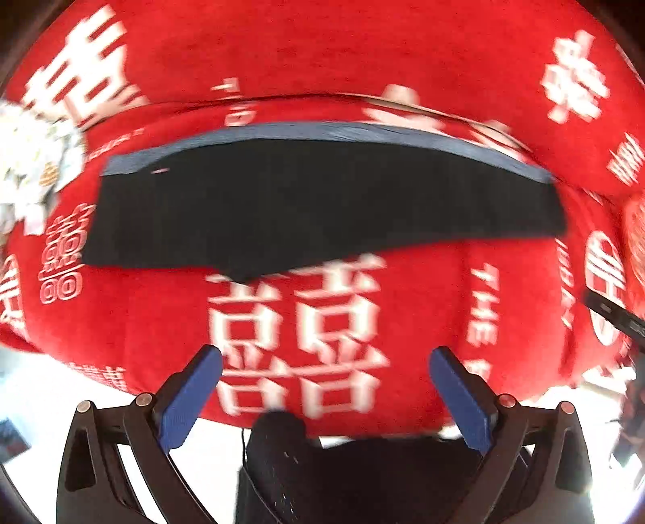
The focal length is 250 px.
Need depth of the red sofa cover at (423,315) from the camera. 27.5 centimeters
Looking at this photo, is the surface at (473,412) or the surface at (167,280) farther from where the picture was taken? the surface at (167,280)
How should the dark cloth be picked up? Pinch it gently by an edge and lift slowly so it stays folded.
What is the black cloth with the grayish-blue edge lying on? It is lying on the red fabric with white characters.
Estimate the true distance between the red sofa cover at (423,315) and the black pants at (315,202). 18.1 centimeters
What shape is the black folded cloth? Long, curved strip
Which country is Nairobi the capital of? Kenya
